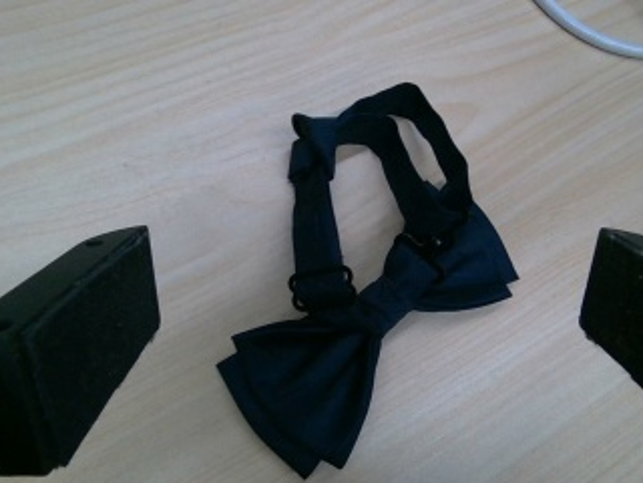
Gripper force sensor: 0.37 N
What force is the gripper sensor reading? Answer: The gripper force sensor reads 0.37 N.
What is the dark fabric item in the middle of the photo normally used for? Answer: Wearing around the neck with formal clothes
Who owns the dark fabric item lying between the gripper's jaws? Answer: I can't tell who owns it from the photo.
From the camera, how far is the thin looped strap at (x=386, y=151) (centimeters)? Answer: The depth is 18.0 cm.
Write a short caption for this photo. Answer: A dark bow tie with an adjustable strap lies on a light wood-grain surface between two black gripper jaws.
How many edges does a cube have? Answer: 12 edges
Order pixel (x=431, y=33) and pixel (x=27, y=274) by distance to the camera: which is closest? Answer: Pixel (x=27, y=274) is nearer.
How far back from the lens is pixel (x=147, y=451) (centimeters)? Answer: I'd estimate 14.8 cm.
